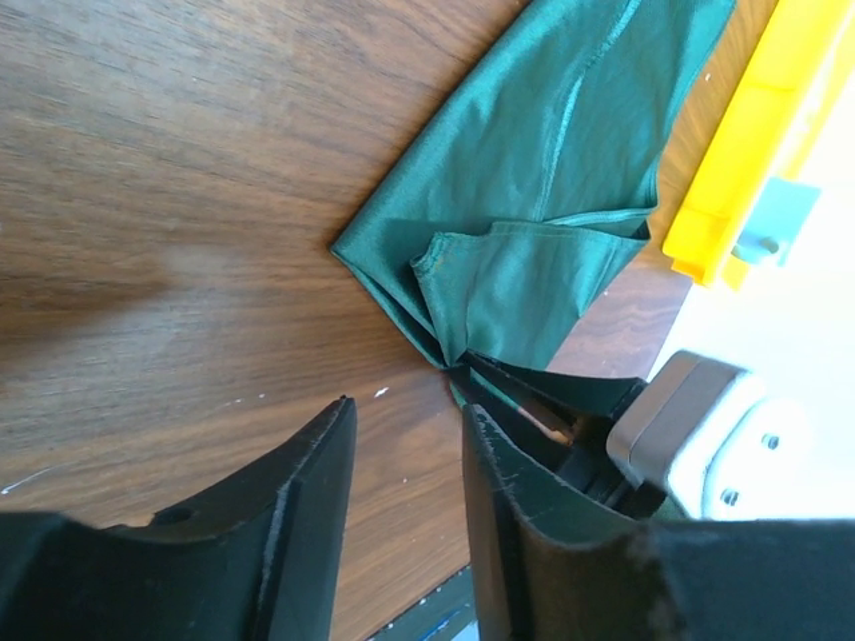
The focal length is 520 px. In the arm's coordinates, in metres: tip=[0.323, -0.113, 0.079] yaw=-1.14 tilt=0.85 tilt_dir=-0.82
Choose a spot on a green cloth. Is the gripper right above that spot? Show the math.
Green cloth: pixel (505, 219)
Spot straight below the gripper: (267, 316)
Gap right in the picture ≈ 0.138 m
Gap up in the picture ≈ -0.004 m
Picture right, in the arm's axes = (cos(yaw), sin(yaw)) = (cos(-1.14), sin(-1.14)) = (0.418, -0.909)
Picture up, in the arm's axes = (-sin(yaw), cos(yaw)) = (0.909, 0.418)
Move = gap right * picture right + gap up * picture up = 0.138 * (0.418, -0.909) + (-0.004) * (0.909, 0.418) = (0.054, -0.127) m
Target = tip + move = (0.323, -0.113) + (0.054, -0.127) = (0.377, -0.240) m
Length of the move = sqrt(0.054^2 + (-0.127)^2) = 0.138 m
Lined up (within 0.02 m)? 0.138 >= 0.02, so no
